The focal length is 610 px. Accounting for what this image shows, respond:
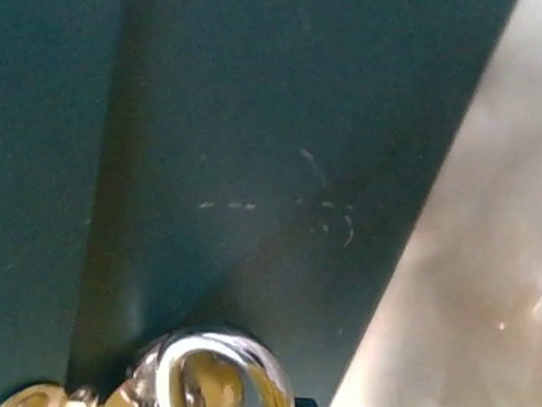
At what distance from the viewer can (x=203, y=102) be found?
0.227 feet

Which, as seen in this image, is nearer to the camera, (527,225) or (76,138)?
(76,138)

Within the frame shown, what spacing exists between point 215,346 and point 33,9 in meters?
0.046

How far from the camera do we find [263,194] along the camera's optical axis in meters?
0.082

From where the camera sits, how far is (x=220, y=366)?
9.0 centimetres

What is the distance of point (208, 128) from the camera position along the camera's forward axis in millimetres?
71

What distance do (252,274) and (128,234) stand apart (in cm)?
2.3

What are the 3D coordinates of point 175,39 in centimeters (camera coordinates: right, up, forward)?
(-1.0, 1.7, 6.3)

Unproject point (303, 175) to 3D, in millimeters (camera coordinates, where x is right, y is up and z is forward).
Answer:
(4, 4, 84)

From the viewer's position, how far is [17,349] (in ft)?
0.241

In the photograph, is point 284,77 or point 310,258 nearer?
point 284,77

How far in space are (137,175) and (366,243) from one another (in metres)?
0.045

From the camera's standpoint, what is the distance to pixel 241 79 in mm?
70

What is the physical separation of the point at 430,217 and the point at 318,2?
1.86 inches

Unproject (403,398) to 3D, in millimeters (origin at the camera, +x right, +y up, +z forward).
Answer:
(24, -36, 110)

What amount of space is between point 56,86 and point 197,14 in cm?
1.6

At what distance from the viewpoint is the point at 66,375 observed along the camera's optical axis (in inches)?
3.17

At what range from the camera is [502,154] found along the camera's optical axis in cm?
9.1

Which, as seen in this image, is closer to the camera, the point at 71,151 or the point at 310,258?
the point at 71,151

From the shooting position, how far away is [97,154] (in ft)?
0.216

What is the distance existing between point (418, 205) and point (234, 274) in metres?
0.035
